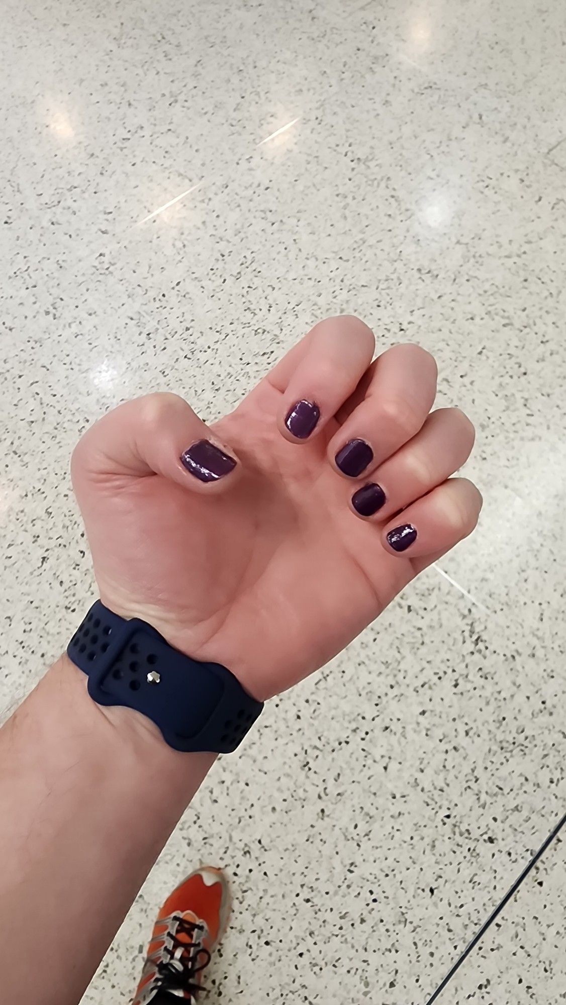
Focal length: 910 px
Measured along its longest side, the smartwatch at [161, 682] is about 61 mm.
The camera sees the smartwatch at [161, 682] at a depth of 278 mm.
